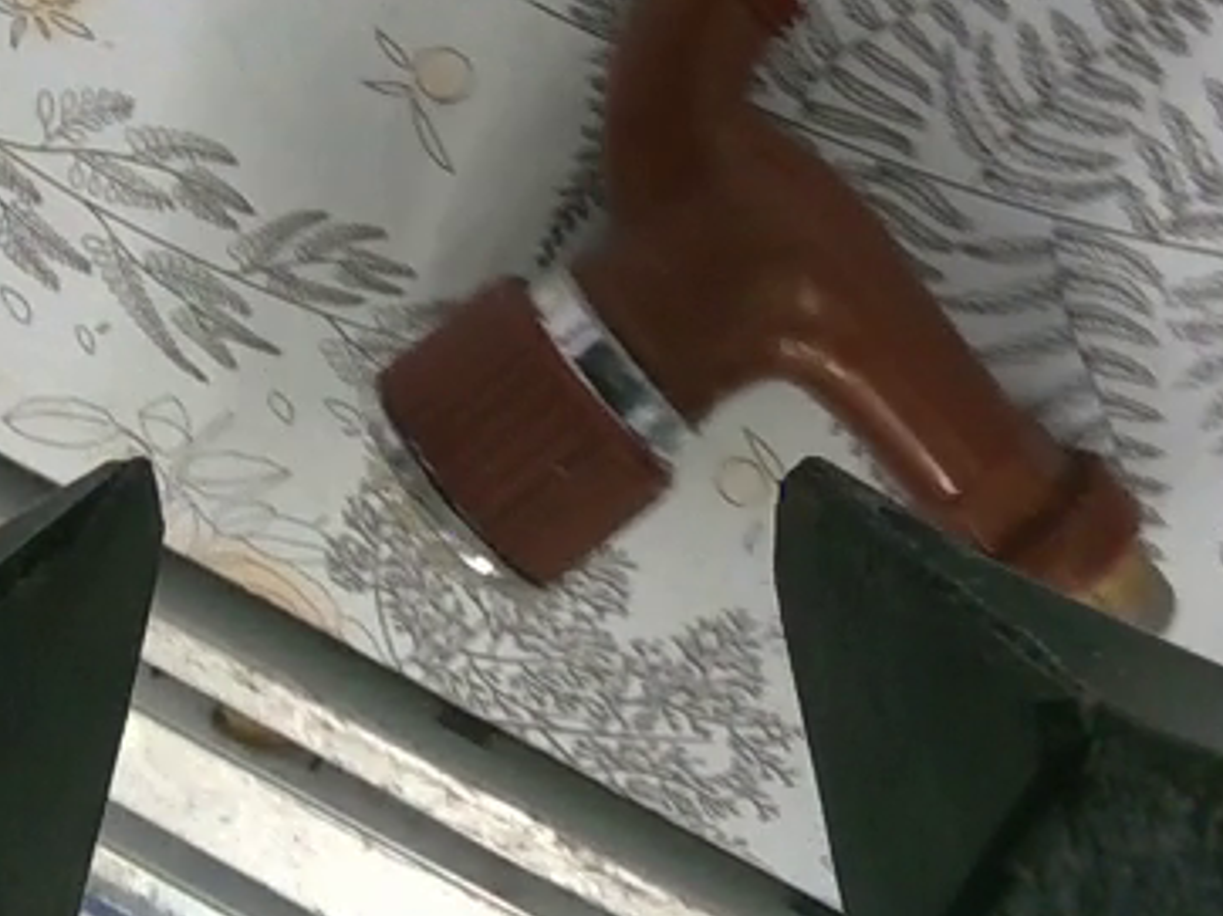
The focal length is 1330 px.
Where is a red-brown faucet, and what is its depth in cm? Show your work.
Location: (761, 299)
Opposite edges: (488, 549), (913, 267)
Span in pixels = √((913 − 488)² + (549 − 267)²) = 510 px
Actual span ≈ 6.6 cm
Distance from the camera = focal length × actual span ÷ span in pixels = 1330 × 6.6 ÷ 510 = 17.2 cm
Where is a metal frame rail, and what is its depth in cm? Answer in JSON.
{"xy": [393, 860], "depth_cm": 22.4}
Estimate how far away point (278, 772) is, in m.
0.226
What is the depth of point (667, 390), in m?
0.166
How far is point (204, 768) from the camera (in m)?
0.229
